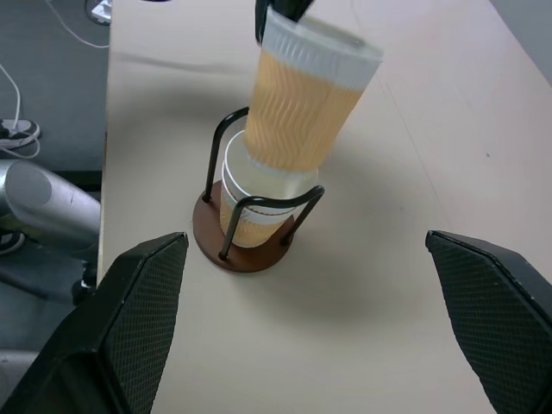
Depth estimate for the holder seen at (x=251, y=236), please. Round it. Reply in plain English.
In camera coordinates, the holder seen at (x=251, y=236) has a depth of 0.30m.
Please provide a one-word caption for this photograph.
Stacking
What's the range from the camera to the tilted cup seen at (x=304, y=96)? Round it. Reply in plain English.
From the lens, the tilted cup seen at (x=304, y=96) is about 0.17m away.
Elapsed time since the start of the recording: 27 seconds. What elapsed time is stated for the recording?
The stated elapsed time is 27 seconds.
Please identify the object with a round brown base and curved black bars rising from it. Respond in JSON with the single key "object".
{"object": "cup holder"}
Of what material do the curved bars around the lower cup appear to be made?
The curved bars appear to be made of metal.
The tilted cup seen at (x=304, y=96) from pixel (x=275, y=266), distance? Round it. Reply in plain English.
A straight line from the tilted cup seen at (x=304, y=96) to pixel (x=275, y=266) would be 0.19m long.
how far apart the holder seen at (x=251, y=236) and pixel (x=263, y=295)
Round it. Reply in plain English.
The segment joining the holder seen at (x=251, y=236) and pixel (x=263, y=295) has a length of 0.06m.
